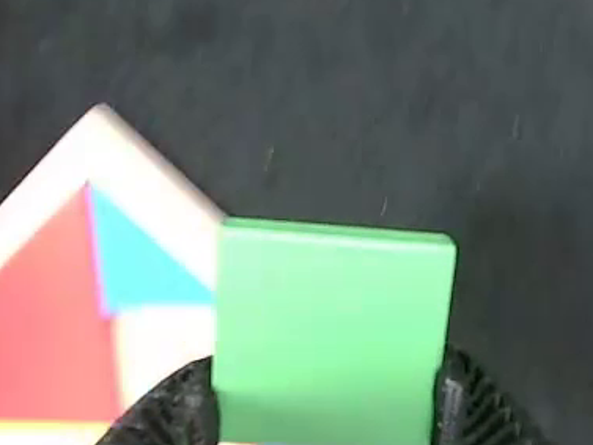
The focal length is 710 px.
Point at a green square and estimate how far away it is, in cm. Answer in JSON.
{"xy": [332, 310], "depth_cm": 12.2}
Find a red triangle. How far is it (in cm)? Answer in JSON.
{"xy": [24, 353], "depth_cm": 18.2}
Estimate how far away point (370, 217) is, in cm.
17.6
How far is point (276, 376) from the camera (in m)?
0.12
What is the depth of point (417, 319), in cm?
12.3
